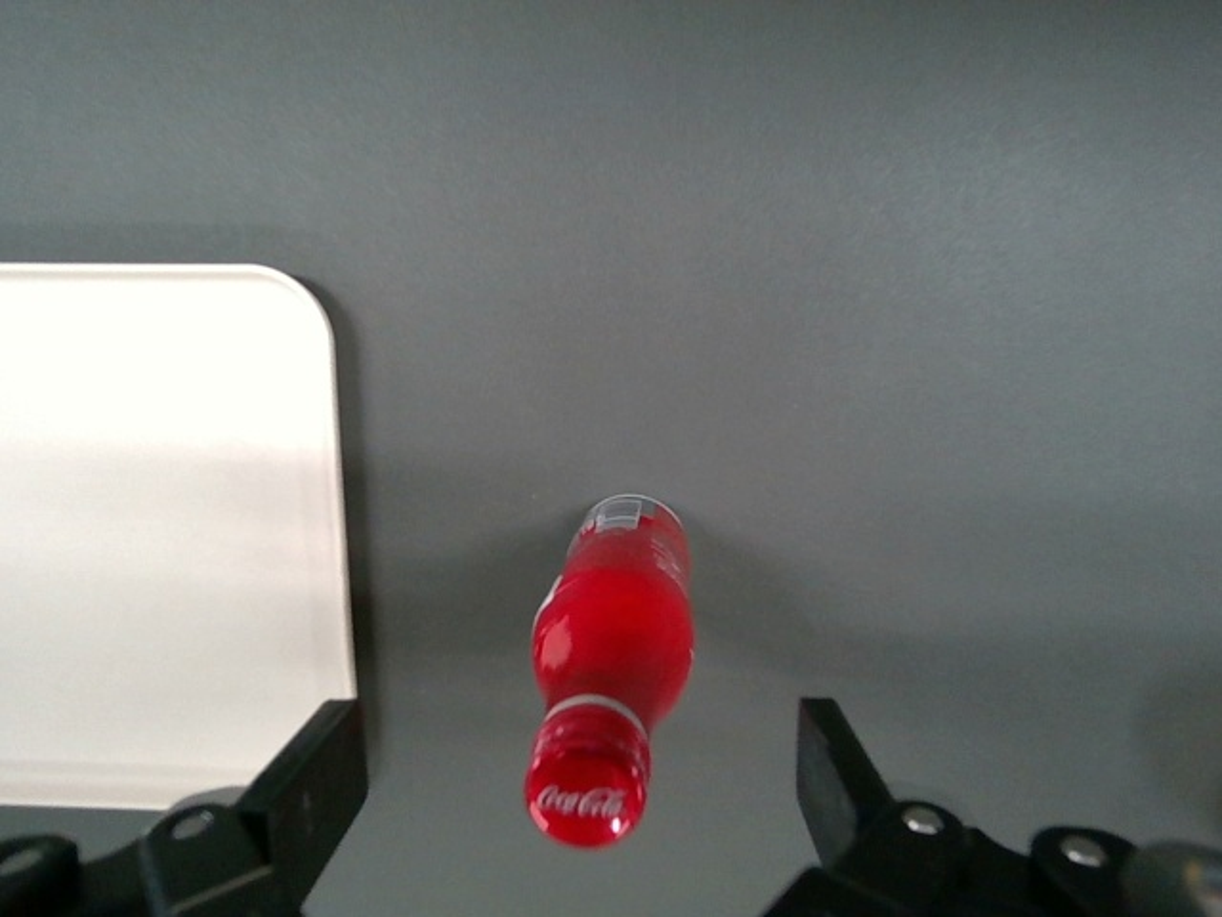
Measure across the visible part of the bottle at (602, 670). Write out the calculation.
True size ≈ 4.5 cm
Endpoints: (535, 667), (686, 675)
Size in the image = √((686 - 535)² + (675 - 667)²) = 151 px
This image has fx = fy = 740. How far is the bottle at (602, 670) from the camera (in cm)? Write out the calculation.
Depth = focal length × true size / size in the image = 740 × 4.5 / 151 = 22.1 cm
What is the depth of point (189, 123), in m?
0.321
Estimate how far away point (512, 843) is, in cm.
37.8
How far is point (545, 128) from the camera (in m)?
0.316
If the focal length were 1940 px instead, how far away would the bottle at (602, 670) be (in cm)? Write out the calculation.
Depth = focal length × true size / size in the image = 1940 × 4.5 / 151 = 57.8 cm
